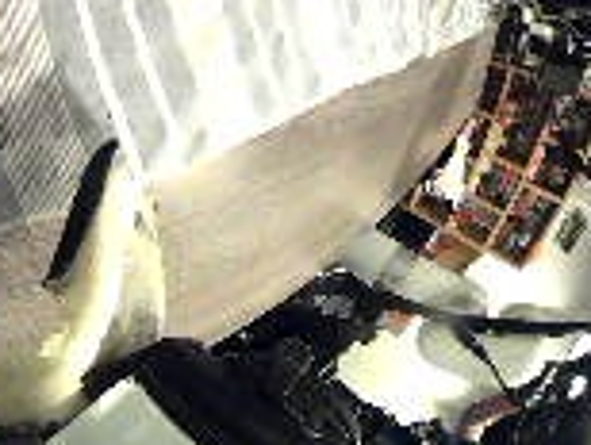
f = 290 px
Query: How far does pixel <424, 151> lie from the point of view of this shot in centimeters? Roughly is fine. Say it as you would aloud.
Result: Forty-seven centimetres.
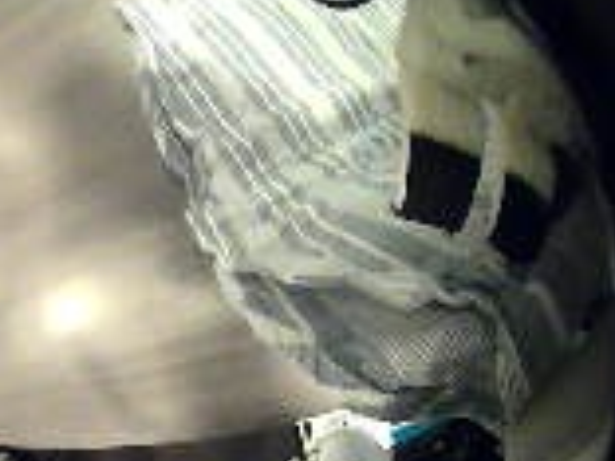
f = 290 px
Query: How far does pixel <37, 380> lie from the point of view of this shot in centimeters? Roughly is fine. Say it as you would aloud.
Result: Twenty-one centimetres.
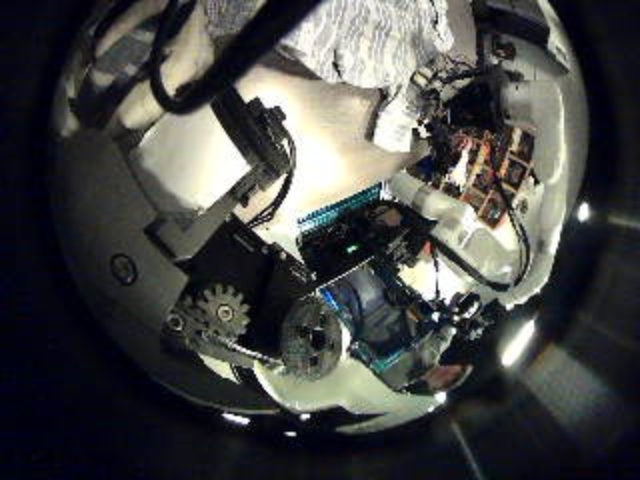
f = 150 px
Query: How far does pixel <371, 141> lie from the point of view of this shot in centimeters? Roughly is fine. Say it as you would aloud.
Result: Twenty-nine centimetres.
